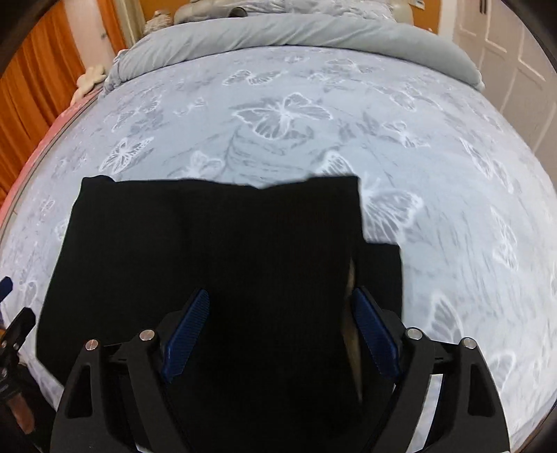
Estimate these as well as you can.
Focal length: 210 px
Nearer to camera: pixel (x=343, y=381), or the pants at (x=216, y=251)?
Answer:
pixel (x=343, y=381)
Which one is more distant from the lens: pixel (x=220, y=113) or pixel (x=256, y=277)?
Answer:
pixel (x=220, y=113)
Do you think pixel (x=206, y=58) or pixel (x=316, y=150) is closer to the camera?
Answer:
pixel (x=316, y=150)
